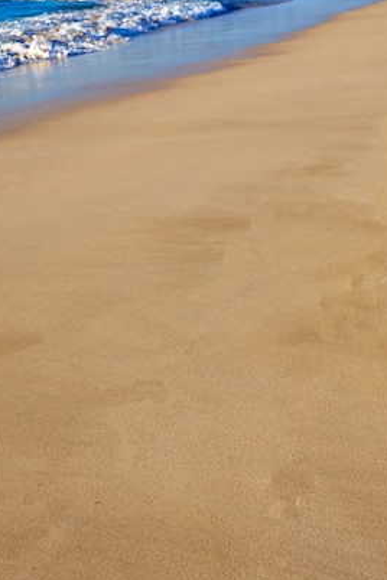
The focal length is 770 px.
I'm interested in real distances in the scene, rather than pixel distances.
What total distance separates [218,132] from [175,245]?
291 centimetres

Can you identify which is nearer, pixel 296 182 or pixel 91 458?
pixel 91 458

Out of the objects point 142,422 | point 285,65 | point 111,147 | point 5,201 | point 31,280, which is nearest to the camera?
point 142,422

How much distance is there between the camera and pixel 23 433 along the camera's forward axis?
8.81ft

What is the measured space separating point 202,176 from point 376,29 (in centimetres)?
1102

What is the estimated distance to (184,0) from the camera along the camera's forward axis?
29.2 meters

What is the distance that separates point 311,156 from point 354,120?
4.55 ft

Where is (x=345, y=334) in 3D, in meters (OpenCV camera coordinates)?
(0.64, 0.19, 3.27)

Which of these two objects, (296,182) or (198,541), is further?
(296,182)

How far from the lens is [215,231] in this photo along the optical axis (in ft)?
14.6

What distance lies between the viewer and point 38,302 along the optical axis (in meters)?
3.66

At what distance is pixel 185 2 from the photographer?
28266 millimetres

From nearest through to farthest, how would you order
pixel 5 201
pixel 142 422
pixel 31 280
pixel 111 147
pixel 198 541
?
pixel 198 541, pixel 142 422, pixel 31 280, pixel 5 201, pixel 111 147

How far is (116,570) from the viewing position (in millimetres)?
2085

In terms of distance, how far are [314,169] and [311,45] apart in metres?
8.42

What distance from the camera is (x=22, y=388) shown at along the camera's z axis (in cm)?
296

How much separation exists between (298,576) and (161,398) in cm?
97

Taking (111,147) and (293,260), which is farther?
(111,147)

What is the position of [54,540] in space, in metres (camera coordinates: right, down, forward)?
(-0.40, 0.72, 2.19)

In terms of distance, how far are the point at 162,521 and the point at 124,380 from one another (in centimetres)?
82

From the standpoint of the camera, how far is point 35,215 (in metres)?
4.86

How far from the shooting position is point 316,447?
255cm

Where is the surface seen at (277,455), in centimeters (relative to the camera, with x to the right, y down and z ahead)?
(28, 54, 252)
